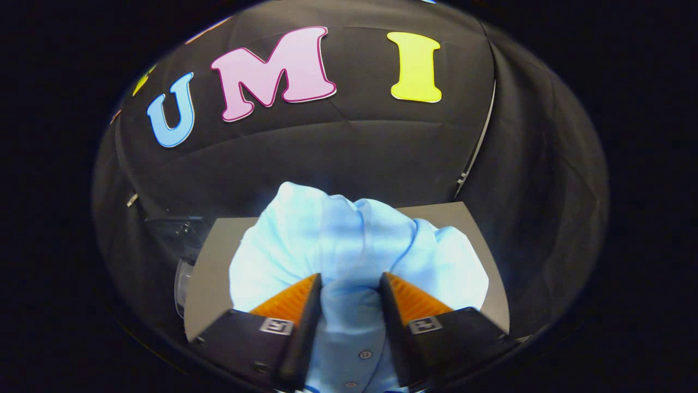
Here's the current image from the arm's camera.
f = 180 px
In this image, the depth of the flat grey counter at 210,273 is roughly 16.5 centimeters.
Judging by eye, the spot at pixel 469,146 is 52.4 centimeters from the camera.
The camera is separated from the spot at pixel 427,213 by 22.9 centimeters.
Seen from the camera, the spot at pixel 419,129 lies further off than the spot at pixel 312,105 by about 7.1 centimeters.
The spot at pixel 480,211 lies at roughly 60.0 centimeters from the camera.
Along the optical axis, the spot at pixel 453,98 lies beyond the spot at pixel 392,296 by 28.7 centimeters.
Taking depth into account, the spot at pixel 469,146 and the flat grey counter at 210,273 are 79.8 centimeters apart.
